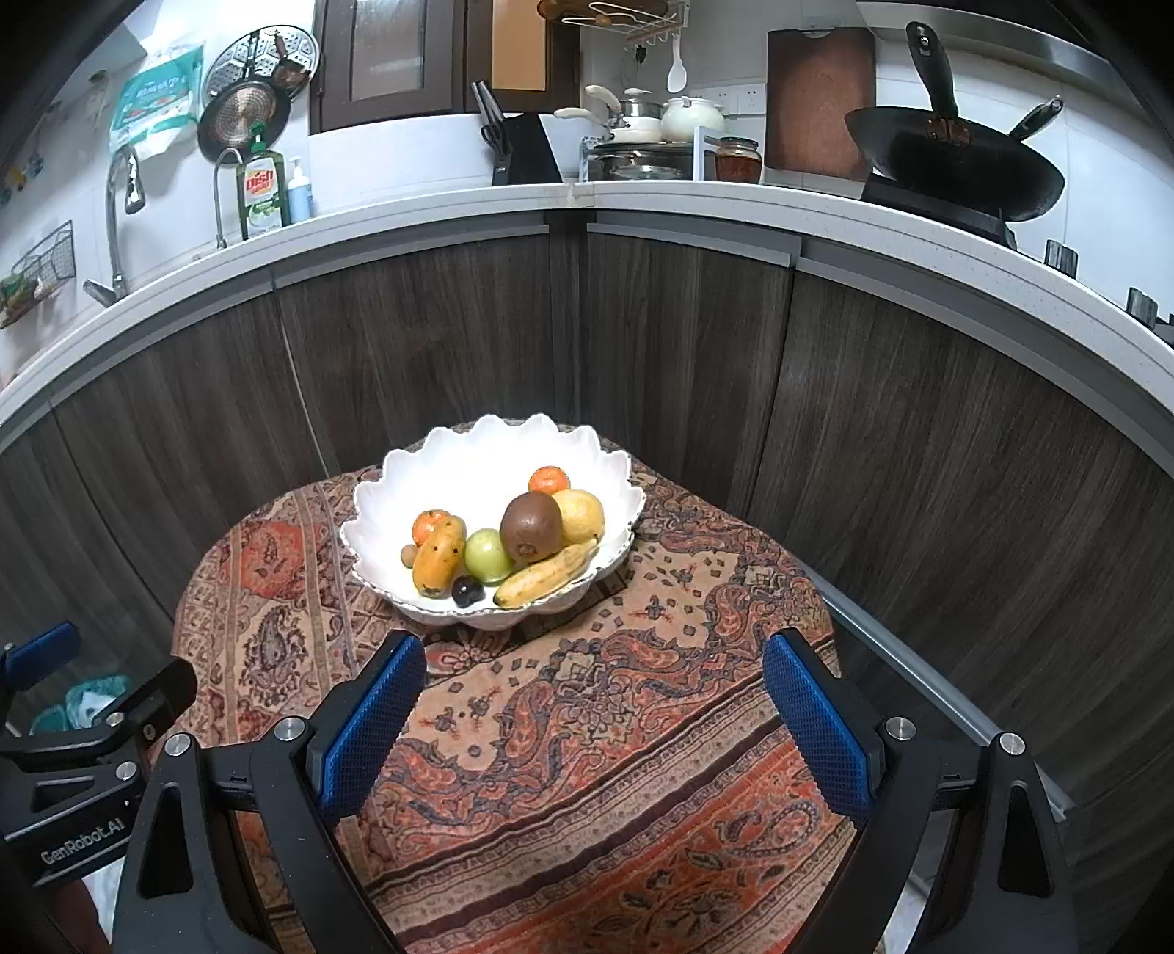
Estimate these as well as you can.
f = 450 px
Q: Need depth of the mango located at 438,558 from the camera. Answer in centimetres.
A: Approximately 36.5 centimetres.
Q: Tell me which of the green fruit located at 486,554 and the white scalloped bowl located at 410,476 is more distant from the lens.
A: The white scalloped bowl.
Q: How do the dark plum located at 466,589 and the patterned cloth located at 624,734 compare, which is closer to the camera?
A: The patterned cloth.
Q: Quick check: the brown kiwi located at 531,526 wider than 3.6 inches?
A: No.
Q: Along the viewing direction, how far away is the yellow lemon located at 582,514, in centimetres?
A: Approximately 40.9 centimetres.
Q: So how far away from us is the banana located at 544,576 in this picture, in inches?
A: Approximately 14.5 inches.
